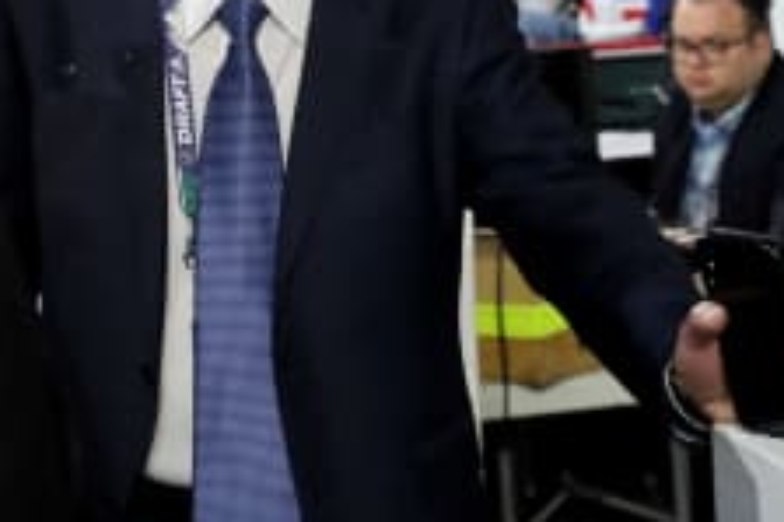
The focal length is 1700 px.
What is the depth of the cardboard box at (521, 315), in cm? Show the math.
Opposite edges: (478, 229), (595, 369)
Real size ≈ 31.0 cm
Apparent size = √((595 − 478)² + (369 − 229)²) = 182 px
Distance = focal length × real size ÷ apparent size = 1700 × 31.0 ÷ 182 = 289.6 cm
